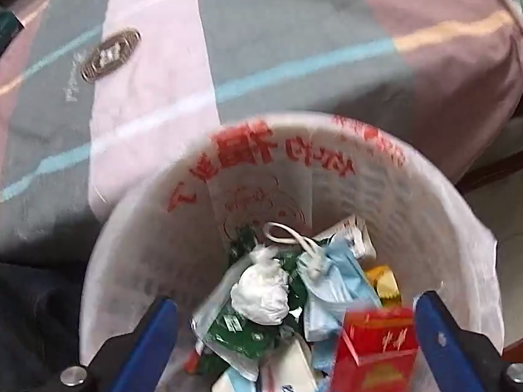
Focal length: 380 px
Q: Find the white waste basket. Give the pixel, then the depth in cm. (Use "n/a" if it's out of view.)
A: (281, 146), 27.8 cm
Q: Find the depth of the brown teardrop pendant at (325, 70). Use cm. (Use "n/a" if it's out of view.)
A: n/a
